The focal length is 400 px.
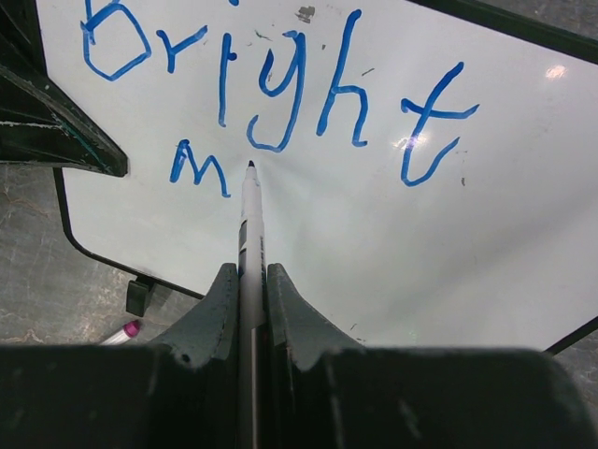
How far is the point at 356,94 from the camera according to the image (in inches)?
6.40

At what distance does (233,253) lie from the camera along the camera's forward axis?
237 millimetres

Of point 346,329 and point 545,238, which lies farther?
point 346,329

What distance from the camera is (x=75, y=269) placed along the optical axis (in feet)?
0.932

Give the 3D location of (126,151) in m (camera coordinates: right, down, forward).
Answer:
(-0.090, -0.039, 0.203)

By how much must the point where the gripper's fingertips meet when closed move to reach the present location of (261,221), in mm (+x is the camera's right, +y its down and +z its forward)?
(1, -19, 9)

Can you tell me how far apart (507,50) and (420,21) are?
3.1 cm

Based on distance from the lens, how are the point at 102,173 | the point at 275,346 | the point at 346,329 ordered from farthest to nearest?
the point at 346,329, the point at 102,173, the point at 275,346

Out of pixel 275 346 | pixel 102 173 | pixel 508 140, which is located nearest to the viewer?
pixel 275 346

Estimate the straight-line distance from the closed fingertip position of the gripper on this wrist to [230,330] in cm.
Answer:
6.2

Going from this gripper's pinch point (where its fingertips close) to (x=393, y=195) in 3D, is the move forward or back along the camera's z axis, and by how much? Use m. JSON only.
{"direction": "forward", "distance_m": 0.041}

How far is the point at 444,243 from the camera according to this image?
7.93 inches

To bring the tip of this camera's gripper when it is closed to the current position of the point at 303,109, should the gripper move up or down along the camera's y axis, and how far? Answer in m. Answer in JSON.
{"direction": "up", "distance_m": 0.066}

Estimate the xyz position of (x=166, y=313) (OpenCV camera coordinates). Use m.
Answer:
(-0.098, 0.066, 0.289)

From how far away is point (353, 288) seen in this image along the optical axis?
23.5cm

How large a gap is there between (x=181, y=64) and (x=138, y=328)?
0.652ft

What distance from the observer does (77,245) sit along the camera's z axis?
26.4 centimetres

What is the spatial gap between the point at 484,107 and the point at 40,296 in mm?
305

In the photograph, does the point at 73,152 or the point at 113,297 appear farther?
the point at 113,297

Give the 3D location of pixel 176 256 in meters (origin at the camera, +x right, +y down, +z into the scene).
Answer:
(-0.078, 0.020, 0.250)

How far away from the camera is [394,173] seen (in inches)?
7.16

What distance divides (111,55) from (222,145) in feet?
0.204

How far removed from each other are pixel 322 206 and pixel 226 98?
0.069m

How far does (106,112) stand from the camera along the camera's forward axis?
190 mm

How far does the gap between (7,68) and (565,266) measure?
0.875ft

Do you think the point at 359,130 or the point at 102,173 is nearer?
the point at 359,130

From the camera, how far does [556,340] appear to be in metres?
0.228
